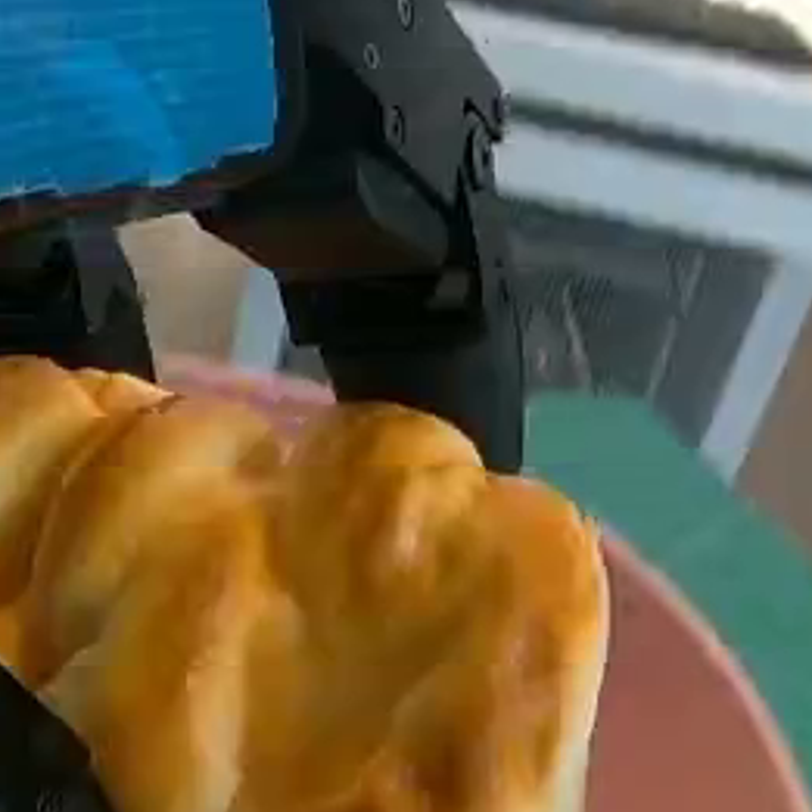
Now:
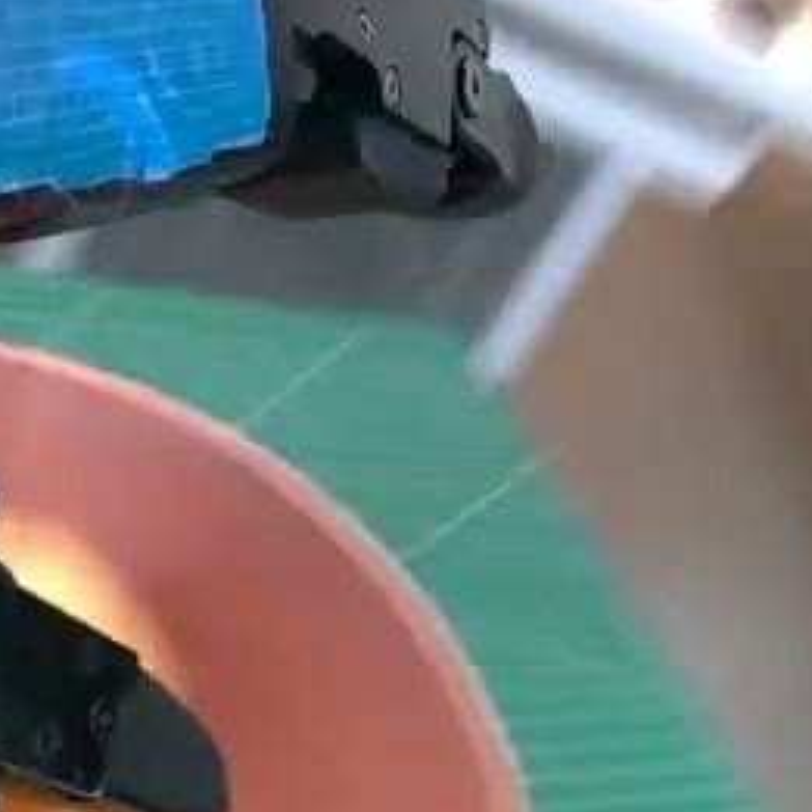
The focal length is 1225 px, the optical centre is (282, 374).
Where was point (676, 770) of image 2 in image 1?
out of view
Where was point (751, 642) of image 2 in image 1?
out of view
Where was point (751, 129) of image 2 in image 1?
out of view
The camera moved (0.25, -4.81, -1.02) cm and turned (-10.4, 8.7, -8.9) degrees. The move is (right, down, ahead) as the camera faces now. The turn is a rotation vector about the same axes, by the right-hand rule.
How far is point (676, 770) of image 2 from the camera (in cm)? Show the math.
Match in image 1: out of view, so can't triangulate
Depth by eye ≈ 38.2 cm
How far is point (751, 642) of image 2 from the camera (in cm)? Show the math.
Match in image 1: out of view, so can't triangulate
Depth by eye ≈ 160.9 cm
